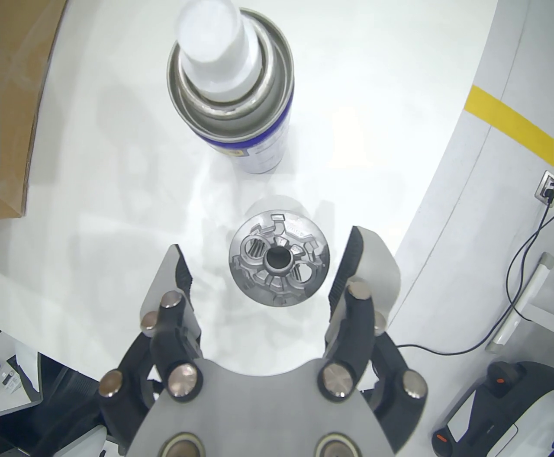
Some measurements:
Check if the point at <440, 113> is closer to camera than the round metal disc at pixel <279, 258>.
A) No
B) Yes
A
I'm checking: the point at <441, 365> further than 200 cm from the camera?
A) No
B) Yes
A
